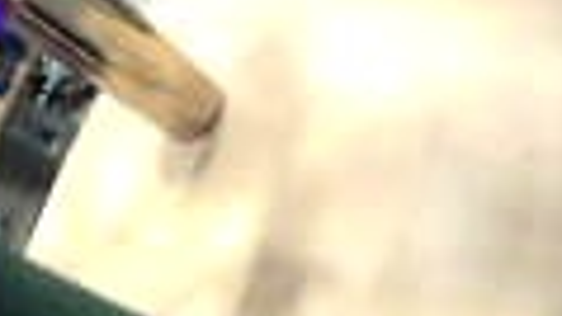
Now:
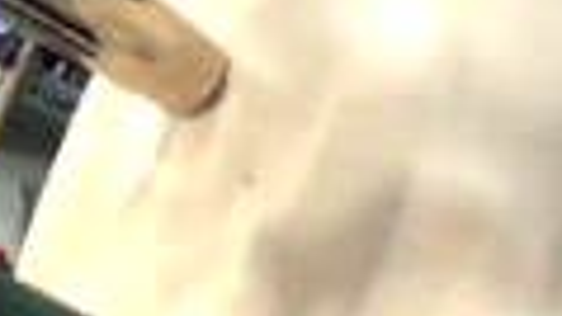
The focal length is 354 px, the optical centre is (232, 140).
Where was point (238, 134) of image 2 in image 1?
[230, 162]
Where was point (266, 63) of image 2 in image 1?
[258, 100]
